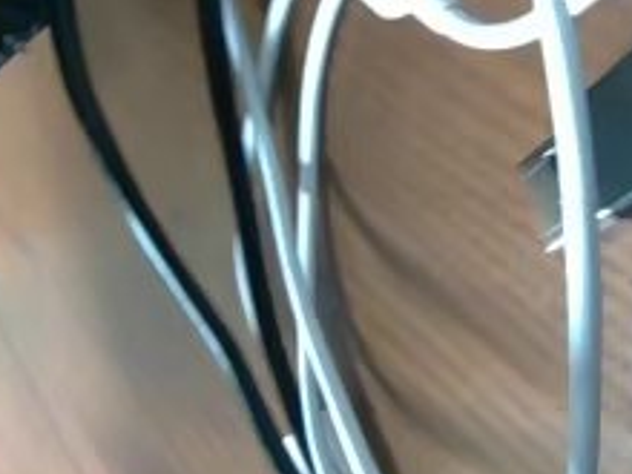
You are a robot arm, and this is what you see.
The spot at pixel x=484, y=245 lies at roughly 12.6 cm from the camera.
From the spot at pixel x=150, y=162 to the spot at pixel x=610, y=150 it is 14.0 cm.
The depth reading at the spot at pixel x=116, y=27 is 21.5 cm.
